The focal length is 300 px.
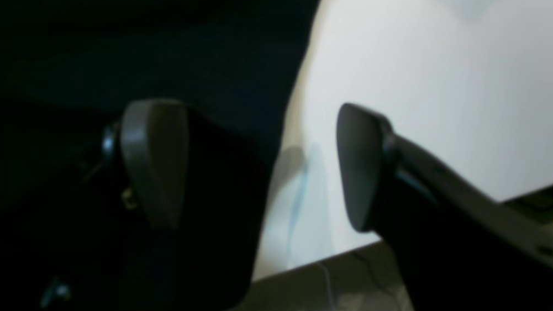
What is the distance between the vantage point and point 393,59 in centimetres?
13.2

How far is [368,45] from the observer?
12.8 cm

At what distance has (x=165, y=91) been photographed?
0.110 meters

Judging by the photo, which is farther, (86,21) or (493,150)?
(493,150)

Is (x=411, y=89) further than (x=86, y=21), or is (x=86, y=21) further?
(x=411, y=89)

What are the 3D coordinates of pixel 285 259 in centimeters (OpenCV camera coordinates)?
(0.4, 4.2, 12.4)

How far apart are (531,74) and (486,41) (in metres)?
0.031

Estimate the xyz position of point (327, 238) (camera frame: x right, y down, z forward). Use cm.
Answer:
(2.1, 3.4, 12.8)

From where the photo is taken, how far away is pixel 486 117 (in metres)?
0.146

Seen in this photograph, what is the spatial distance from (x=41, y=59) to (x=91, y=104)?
0.024m

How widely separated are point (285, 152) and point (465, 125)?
8.7 cm

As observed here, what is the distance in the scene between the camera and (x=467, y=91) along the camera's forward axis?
0.142 metres

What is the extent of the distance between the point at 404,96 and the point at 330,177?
4.9 centimetres

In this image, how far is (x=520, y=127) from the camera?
0.497 ft

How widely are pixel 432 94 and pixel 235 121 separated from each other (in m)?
0.089

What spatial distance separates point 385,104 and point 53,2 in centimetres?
13.1

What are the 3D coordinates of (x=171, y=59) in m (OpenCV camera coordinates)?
(-0.039, -0.036, 0.110)

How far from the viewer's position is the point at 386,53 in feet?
0.429

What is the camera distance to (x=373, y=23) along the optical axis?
12.8 centimetres

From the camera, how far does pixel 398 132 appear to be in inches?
5.28
